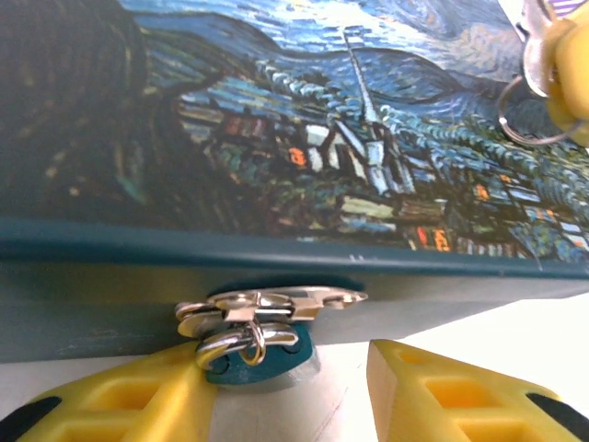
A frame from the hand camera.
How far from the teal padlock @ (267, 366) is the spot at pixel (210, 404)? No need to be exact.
2 centimetres.
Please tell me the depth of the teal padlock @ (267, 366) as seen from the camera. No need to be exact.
8 centimetres.
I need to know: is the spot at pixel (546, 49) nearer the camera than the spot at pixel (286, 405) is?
Yes.
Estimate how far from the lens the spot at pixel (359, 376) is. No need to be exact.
12 centimetres.
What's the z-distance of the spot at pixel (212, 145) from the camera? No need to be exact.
6 centimetres.
